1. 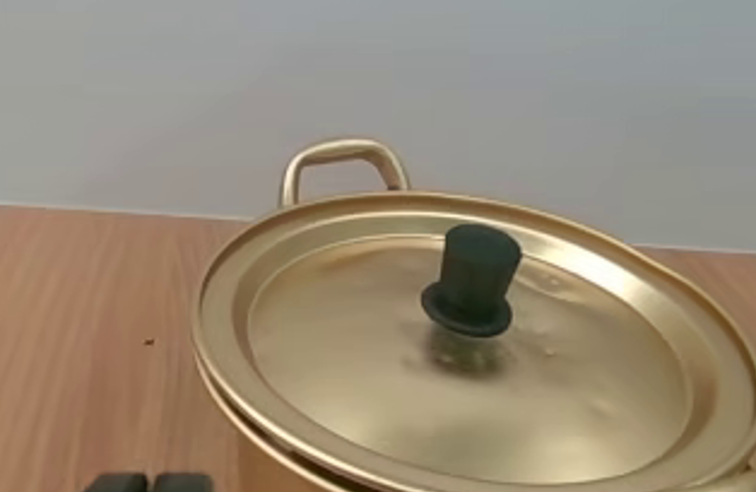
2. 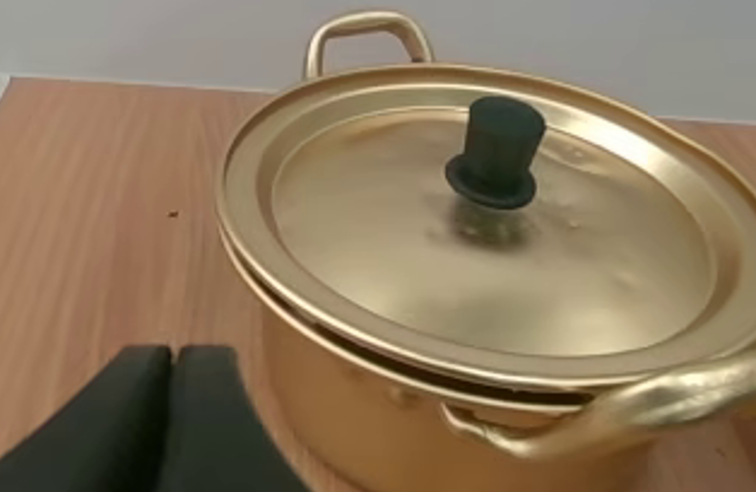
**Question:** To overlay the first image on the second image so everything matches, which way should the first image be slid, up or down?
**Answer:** up

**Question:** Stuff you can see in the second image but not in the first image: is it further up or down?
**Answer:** down

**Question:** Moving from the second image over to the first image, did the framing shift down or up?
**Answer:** up

